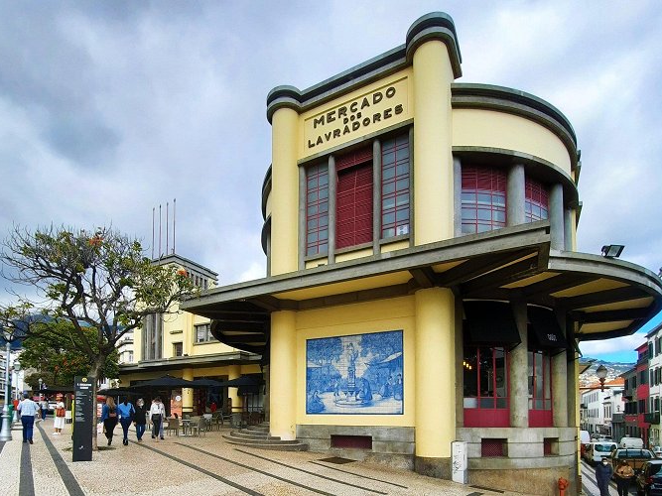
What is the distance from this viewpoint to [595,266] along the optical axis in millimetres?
14496

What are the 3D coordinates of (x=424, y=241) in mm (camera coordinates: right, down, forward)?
(2489, -173, 15992)

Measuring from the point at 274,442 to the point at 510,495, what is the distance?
7393mm

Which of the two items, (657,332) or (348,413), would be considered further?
(657,332)

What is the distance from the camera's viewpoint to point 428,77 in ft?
54.9

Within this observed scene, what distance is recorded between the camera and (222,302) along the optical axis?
18.7m

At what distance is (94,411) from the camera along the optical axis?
54.1 ft

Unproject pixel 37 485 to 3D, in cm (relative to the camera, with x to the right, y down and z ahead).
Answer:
(-595, 481, 1207)

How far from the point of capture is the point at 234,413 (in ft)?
110

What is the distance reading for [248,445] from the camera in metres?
18.7

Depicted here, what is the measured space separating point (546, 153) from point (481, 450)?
29.4 feet

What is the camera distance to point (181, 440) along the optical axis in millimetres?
21577

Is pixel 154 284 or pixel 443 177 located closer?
pixel 443 177

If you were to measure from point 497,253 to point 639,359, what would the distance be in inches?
2669

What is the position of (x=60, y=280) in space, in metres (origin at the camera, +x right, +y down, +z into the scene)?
(-8.37, 1.00, 18.41)

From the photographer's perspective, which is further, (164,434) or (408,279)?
(164,434)

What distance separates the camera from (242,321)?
2224 cm

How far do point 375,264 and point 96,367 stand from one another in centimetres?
963

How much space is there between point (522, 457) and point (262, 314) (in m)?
9.66

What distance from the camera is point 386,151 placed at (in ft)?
59.4

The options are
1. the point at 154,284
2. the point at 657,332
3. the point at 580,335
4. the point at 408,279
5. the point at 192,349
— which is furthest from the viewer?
the point at 657,332

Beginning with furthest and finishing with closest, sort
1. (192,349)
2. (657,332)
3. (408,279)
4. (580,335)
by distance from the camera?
(657,332)
(192,349)
(580,335)
(408,279)

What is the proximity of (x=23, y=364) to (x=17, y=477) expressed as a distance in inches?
1655
